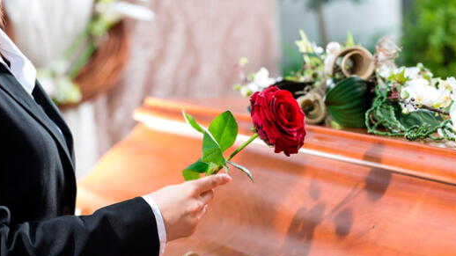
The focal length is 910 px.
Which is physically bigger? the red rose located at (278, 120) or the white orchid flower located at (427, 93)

red rose

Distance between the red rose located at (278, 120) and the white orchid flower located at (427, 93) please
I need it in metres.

0.39

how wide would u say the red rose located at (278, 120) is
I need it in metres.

0.08

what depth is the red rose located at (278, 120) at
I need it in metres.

1.45

